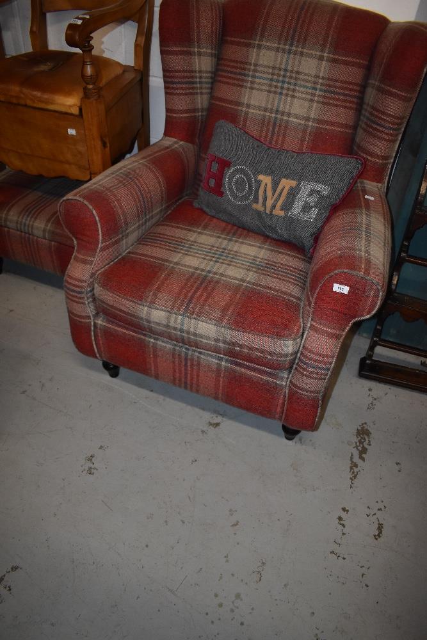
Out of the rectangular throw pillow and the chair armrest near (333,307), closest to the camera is the chair armrest.
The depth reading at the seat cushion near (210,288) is 6 ft.
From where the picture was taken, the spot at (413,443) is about 6 ft away.
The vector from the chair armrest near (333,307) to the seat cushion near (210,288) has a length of 1 ft.
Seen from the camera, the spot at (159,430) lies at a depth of 6 ft.
